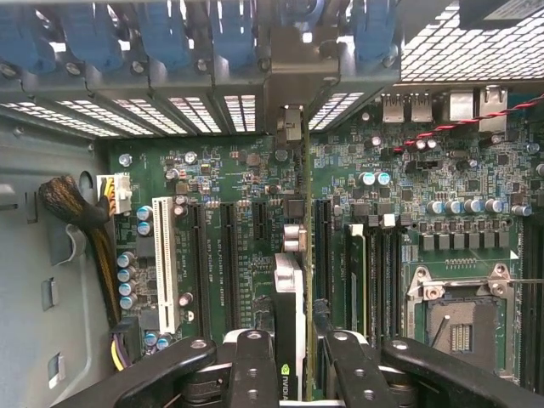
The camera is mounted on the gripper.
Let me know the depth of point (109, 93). 113 mm
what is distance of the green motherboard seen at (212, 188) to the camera 218 mm
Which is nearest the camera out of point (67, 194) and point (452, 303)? point (67, 194)
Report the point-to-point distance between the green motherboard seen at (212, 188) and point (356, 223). 98 mm
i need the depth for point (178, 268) 220 mm
